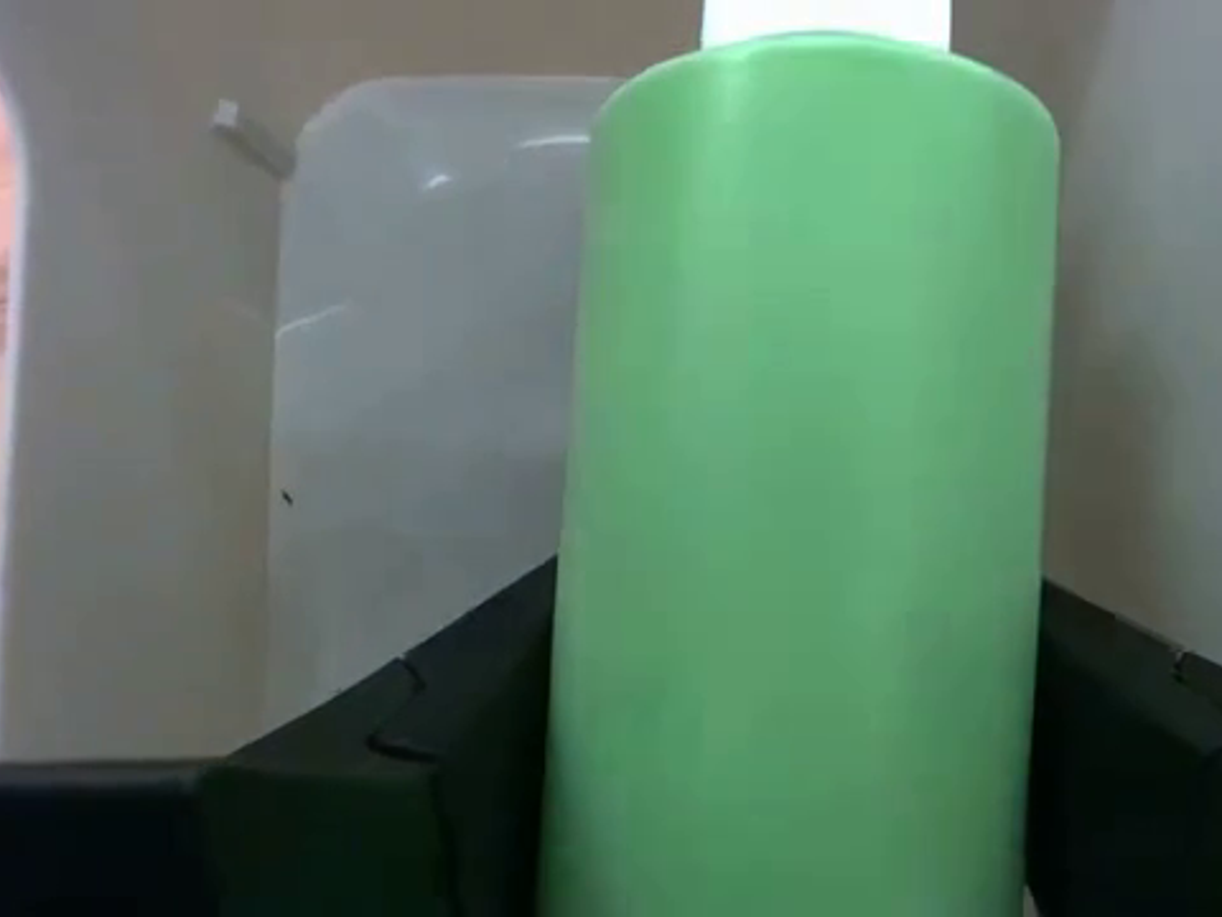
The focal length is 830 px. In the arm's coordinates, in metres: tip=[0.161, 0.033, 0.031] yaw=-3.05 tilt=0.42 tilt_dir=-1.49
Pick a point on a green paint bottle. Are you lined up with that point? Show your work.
Green paint bottle: at (800, 459)
Spot straight below the gripper: (788, 602)
Gap right in the image ~ -0.004 m
Gap up in the image ~ 0.015 m
Image right, in the arm's axes = (cos(yaw), sin(yaw)) = (cos(-3.05), sin(-3.05)) = (-0.996, -0.091)
Image up, in the arm's axes = (-sin(yaw), cos(yaw)) = (0.091, -0.996)
Move = gap right * image right + gap up * image up = -0.004 * (-0.996, -0.091) + 0.015 * (0.091, -0.996) = (0.005, -0.015) m
Goal = tip + move = (0.161, 0.033) + (0.005, -0.015) = (0.166, 0.018) m
Distance to move = sqrt(0.005**2 + (-0.015)**2) = 0.016 m
Lined up (within 0.02 m)? 0.016 < 0.02, so yes
